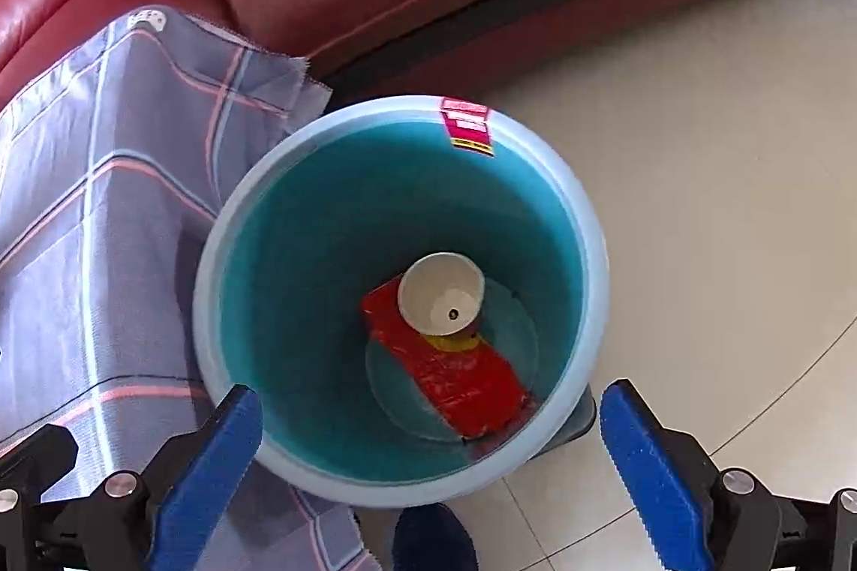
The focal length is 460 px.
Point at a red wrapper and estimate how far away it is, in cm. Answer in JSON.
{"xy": [460, 376], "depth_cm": 43.3}
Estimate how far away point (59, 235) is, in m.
0.23
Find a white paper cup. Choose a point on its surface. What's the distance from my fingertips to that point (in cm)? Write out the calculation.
Where the fingertips would meet: at (435, 393), depth ≈ 12.9 cm
White paper cup: at (443, 291), depth ≈ 39.2 cm
Forward = object depth - fingertip depth = 39.2 - 12.9 = 26.3 cm
Right of the fingertips ≈ 1.0 cm
Down from the fingertips ≈ -1.5 cm
Total distance = sqrt(forward^2 + right^2 + down^2) = sqrt(26.3^2 + 1.0^2 + (-1.5)^2) = 26.4 cm
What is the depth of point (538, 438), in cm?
19.4
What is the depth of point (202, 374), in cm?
23.5
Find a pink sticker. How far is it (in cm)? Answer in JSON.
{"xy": [468, 124], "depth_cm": 26.5}
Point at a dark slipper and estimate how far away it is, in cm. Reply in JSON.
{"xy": [438, 553], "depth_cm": 48.6}
